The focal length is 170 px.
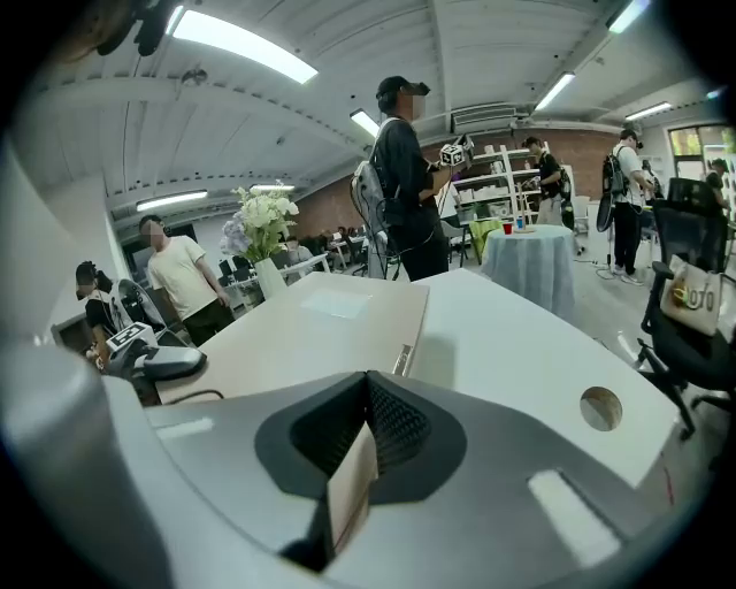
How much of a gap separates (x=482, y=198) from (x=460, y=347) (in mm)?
3858

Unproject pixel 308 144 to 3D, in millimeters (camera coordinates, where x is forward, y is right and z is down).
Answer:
(2707, -1171, -2796)

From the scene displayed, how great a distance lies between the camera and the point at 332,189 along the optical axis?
178.85 inches

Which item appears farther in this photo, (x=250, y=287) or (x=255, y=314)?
(x=250, y=287)

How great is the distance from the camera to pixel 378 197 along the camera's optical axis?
79.0 centimetres

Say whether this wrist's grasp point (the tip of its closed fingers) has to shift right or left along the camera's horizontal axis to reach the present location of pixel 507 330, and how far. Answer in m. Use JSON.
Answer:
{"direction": "right", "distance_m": 0.237}

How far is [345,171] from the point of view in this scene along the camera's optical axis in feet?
13.734

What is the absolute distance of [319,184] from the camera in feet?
15.005

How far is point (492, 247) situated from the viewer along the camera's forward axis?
1.049 metres

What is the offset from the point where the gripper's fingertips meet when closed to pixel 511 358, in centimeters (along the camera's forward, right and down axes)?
(8.6, 20.4, 4.4)

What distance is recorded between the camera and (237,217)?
1.181 feet

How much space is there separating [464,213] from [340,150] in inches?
119.48

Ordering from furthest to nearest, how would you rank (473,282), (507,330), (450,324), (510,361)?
(473,282), (450,324), (507,330), (510,361)

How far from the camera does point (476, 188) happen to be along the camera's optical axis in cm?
306.9

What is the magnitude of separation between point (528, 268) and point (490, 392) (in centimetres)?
106.6

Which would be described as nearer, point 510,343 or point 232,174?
point 510,343

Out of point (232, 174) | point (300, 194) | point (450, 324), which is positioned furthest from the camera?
point (300, 194)

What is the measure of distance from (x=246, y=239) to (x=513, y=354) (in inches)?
23.24

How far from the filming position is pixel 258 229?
0.398 metres

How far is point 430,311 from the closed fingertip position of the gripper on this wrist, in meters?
0.304

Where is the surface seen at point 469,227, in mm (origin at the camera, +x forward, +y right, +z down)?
(2256, 1465, -893)

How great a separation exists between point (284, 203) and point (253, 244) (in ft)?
0.461

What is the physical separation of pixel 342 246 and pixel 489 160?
4.232 meters

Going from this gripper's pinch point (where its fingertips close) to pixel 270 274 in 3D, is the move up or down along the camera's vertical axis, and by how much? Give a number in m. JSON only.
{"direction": "up", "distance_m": 0.092}

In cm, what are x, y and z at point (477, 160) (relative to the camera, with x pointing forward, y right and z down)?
(275.4, 223.3, -263.3)

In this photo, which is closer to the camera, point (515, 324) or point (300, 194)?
point (515, 324)

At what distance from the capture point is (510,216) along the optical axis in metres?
2.655
